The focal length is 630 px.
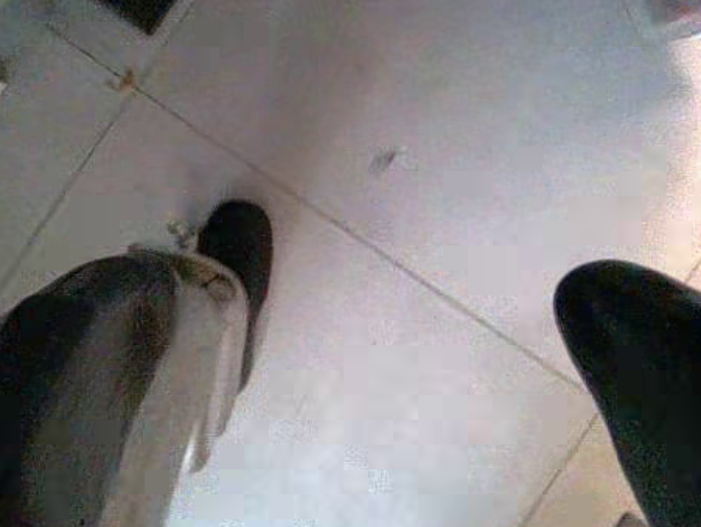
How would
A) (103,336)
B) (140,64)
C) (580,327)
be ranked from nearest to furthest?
1. (103,336)
2. (580,327)
3. (140,64)

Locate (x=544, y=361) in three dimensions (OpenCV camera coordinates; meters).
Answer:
(0.196, 0.098, 0.652)

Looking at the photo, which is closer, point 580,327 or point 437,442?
point 580,327

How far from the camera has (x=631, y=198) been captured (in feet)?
2.094

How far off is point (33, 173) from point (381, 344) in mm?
382

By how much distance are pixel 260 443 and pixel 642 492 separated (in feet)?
1.925

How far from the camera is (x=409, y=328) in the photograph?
63.4cm

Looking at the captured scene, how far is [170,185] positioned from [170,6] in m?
0.171

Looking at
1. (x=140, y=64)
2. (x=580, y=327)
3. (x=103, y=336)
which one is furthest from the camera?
(x=140, y=64)

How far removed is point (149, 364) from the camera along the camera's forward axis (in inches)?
3.75

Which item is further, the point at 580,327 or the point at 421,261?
the point at 421,261

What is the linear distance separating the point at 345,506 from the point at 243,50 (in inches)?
18.39

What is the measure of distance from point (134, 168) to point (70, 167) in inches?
2.46

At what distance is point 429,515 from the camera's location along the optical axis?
0.664m

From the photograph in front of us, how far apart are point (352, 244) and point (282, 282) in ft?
0.257

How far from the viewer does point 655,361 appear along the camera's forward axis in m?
0.080

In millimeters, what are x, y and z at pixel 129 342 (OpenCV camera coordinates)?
(-30, 11, 85)

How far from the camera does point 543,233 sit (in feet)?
2.073

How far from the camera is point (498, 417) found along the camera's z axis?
653 millimetres

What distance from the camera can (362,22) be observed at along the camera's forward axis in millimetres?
590

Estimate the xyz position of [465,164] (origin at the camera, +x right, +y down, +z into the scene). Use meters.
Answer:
(0.113, -0.098, 0.617)

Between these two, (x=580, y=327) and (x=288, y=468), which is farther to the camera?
(x=288, y=468)

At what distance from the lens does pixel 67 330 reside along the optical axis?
0.070m
